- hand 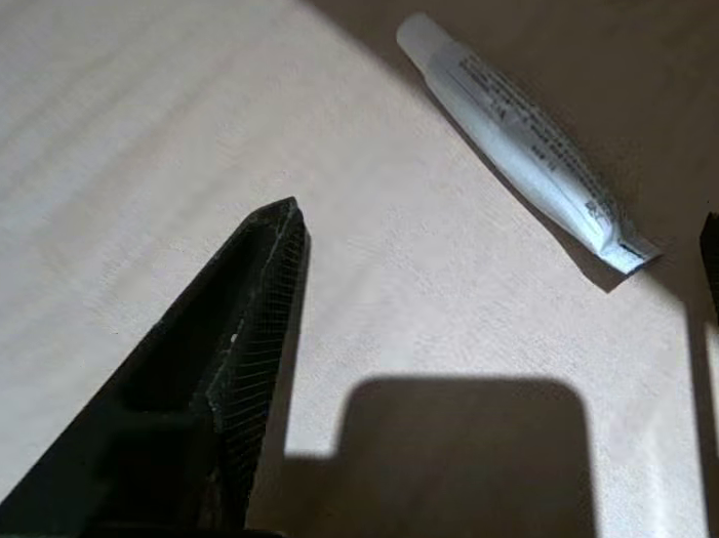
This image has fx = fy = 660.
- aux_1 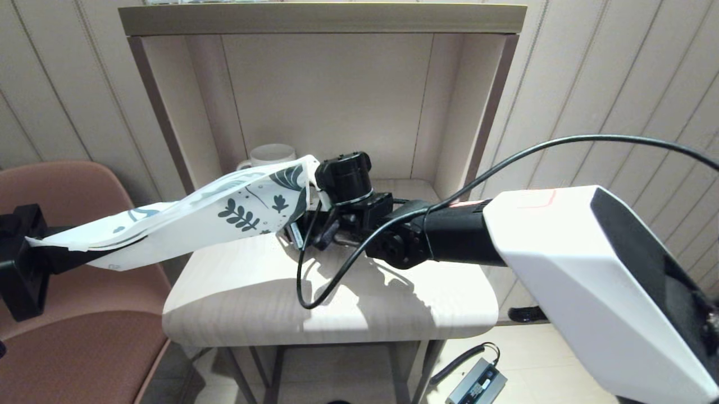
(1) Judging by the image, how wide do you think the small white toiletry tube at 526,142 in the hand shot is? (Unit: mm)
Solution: approximately 16 mm
